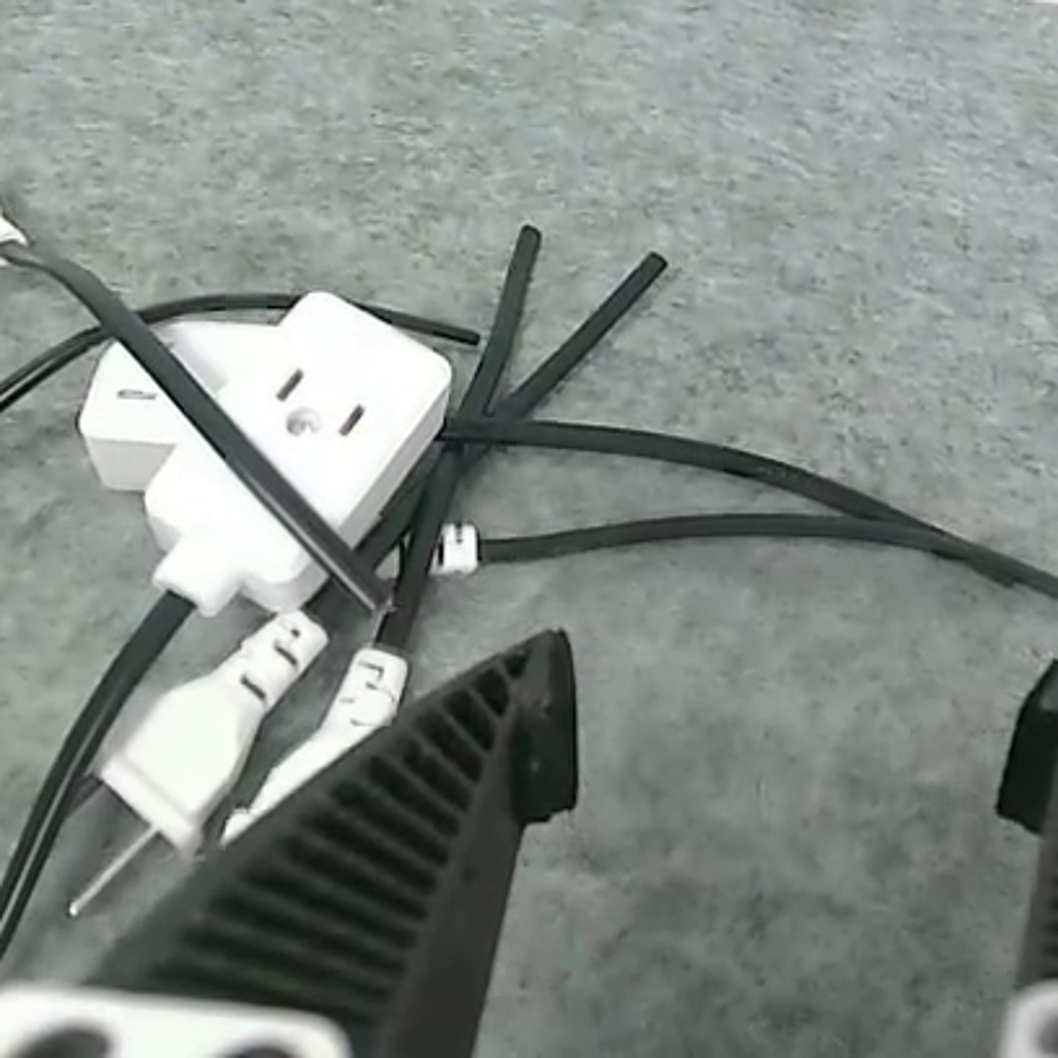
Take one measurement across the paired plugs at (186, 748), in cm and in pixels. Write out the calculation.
Physical span: about 3.5 cm
Endpoints: (143, 817), (267, 623)
Apparent span = sqrt((267 - 143)^2 + (817 - 623)^2) = 230 px
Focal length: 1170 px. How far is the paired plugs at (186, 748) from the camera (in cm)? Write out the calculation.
Distance from the camera = focal length * physical span / apparent span = 1170 * 3.5 / 230 = 17.8 cm
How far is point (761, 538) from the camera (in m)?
0.24
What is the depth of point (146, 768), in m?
0.18
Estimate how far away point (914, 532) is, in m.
0.25
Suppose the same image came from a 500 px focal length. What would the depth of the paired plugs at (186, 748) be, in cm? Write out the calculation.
Distance from the camera = focal length * physical span / apparent span = 500 * 3.5 / 230 = 7.6 cm
